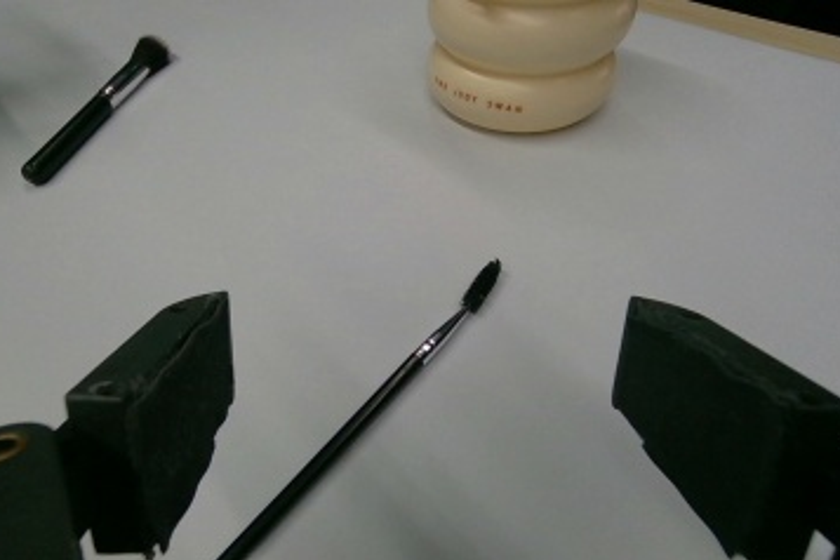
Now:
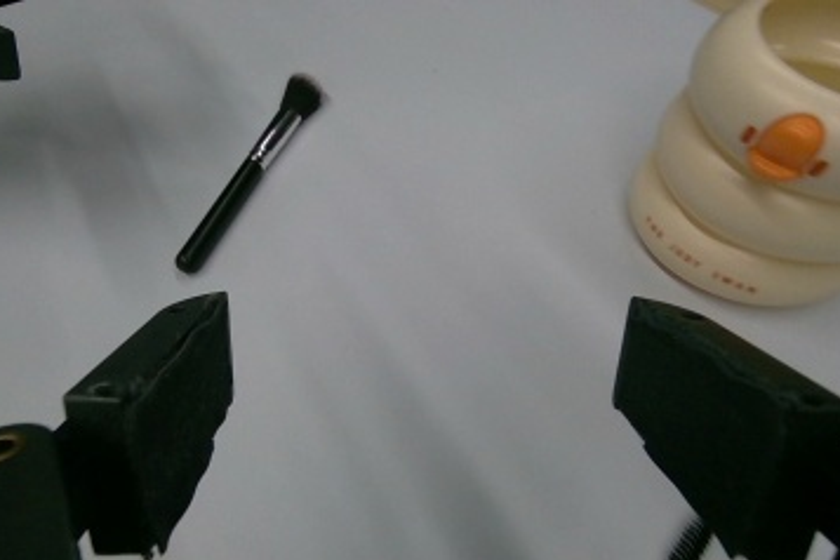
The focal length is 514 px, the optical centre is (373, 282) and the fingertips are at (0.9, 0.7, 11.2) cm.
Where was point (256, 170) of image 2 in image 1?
[104, 105]
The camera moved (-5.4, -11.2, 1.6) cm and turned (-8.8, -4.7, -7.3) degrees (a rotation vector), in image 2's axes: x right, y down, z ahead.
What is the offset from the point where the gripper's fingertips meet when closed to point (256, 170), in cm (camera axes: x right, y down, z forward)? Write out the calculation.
In image 1: (104, 105)
Lens distortion: small
Corrected for the turn = (104, 105) rotated by (8.8, 4.7, 7.3) degrees = (169, -12)
Parallax in y = -12 - 170 = -182 px
Pixels from centre = -12 - 282 = -294 px
Depth = (focal length * move down - pixels from centre * move ahead) / parallax = (514 * (-11.2) - (-294) * 1.6) / (-182) = (-5756.8 - (-470.4)) / (-182) = -5286.4 / (-182) = 29.0 cm
Right of the camera = (x - centre x) * depth / focal length = (256 - 373) * 29.0 / 514 = -6.6 cm
Down from the camera = (y - centre y) * depth / focal length = (170 - 282) * 29.0 / 514 = -6.3 cm
Offset = (right, down, depth) - fingertips = (-6.6, -6.3, 29.0) - (0.9, 0.7, 11.2) = (-7.5, -7.0, 17.8) cm
Between the fingers? no
